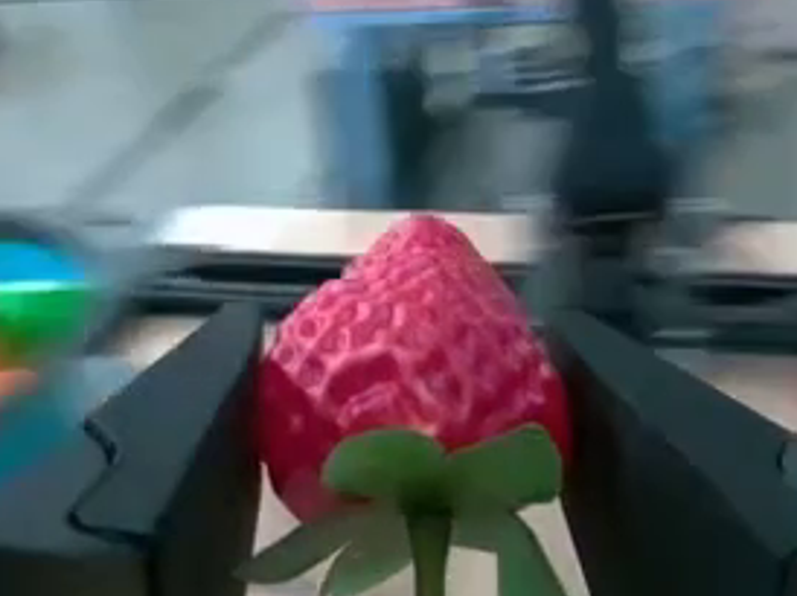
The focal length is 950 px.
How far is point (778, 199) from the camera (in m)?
2.412
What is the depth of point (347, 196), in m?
2.018
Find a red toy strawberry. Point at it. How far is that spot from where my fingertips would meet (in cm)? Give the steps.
Where the fingertips would meet: pixel (409, 370), depth: about 11.0 cm
Red toy strawberry: pixel (411, 428), depth: about 8.4 cm
Ahead = object depth - fingertip depth = 8.4 - 11.0 = -2.6 cm
Right of the fingertips: about -0.2 cm
Down from the fingertips: about 0.1 cm
Total distance = sqrt(ahead^2 + right^2 + down^2) = sqrt((-2.6)^2 + (-0.2)^2 + 0.1^2) = 2.6 cm
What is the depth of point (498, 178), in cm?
252.2
